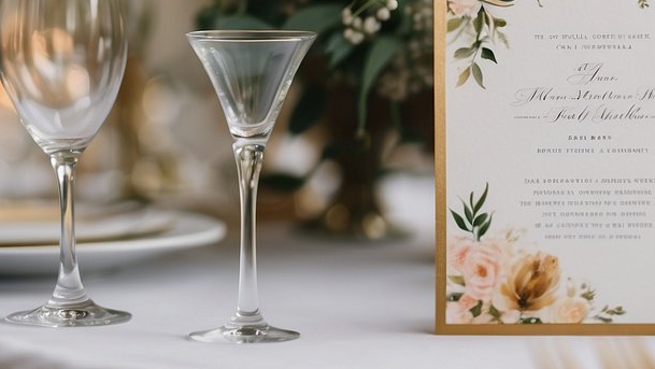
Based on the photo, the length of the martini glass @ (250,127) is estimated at 0.13 meters.
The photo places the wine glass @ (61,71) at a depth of 0.93 meters.
